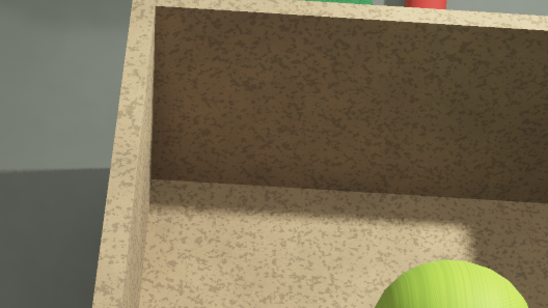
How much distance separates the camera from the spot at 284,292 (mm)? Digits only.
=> 658
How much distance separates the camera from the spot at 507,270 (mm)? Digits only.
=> 680
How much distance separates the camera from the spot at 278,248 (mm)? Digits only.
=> 678
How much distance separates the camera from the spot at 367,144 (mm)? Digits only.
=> 686
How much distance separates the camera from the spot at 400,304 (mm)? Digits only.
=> 571
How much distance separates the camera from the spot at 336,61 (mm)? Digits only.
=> 647
